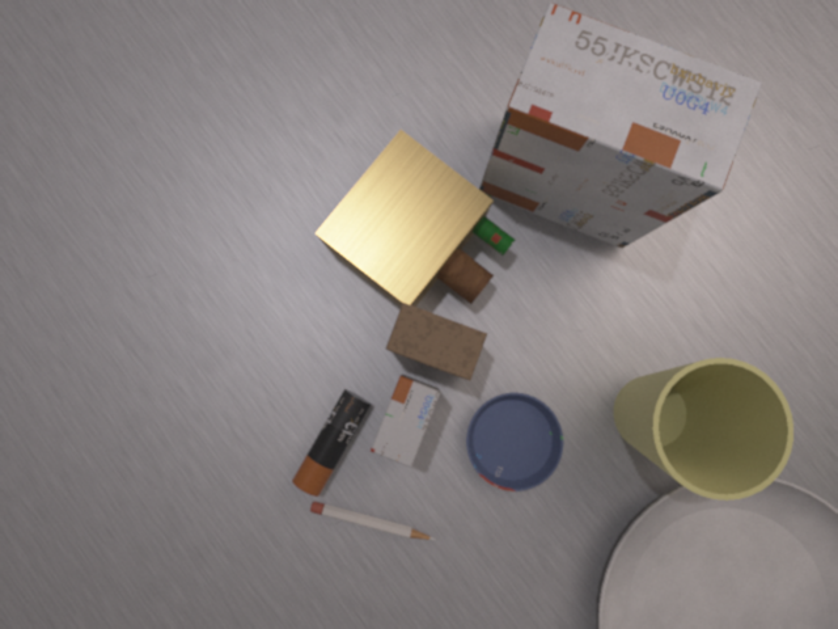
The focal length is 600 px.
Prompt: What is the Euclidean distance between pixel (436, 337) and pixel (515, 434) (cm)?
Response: 10.8

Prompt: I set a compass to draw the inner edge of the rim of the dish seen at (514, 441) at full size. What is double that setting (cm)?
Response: 6.2

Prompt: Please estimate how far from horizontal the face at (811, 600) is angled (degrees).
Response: 0

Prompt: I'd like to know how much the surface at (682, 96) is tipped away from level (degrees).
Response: 0

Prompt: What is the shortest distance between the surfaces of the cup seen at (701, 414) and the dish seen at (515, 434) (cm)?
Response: 3.8

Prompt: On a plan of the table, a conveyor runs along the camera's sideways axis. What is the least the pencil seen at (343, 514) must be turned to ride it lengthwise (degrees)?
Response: 15

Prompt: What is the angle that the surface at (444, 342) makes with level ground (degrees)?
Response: 0

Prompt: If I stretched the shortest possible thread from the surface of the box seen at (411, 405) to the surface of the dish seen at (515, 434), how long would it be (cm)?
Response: 2.8

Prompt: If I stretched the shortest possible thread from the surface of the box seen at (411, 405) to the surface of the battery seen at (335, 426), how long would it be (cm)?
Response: 1.2

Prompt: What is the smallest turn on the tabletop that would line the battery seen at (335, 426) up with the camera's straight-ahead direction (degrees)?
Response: 30

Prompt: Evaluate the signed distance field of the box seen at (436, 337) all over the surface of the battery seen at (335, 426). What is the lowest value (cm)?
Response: 3.7

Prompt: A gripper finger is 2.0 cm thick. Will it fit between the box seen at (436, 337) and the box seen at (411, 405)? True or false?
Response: False

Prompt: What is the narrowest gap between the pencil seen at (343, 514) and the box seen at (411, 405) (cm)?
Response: 4.7

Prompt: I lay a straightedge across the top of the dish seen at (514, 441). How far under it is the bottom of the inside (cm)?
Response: 1.0

